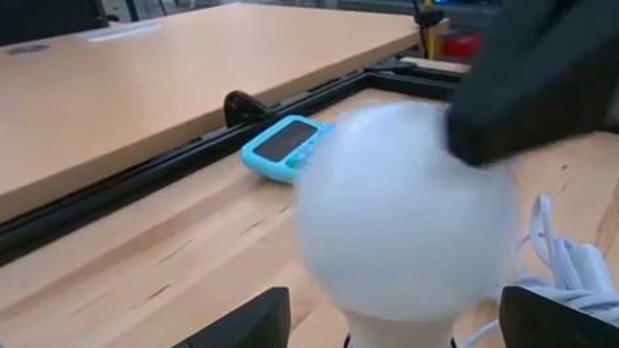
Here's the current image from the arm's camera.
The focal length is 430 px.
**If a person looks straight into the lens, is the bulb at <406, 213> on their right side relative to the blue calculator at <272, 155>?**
no

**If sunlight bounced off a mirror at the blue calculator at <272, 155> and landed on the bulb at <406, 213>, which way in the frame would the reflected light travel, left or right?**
right

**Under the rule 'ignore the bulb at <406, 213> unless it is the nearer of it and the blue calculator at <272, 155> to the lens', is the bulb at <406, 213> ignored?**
no

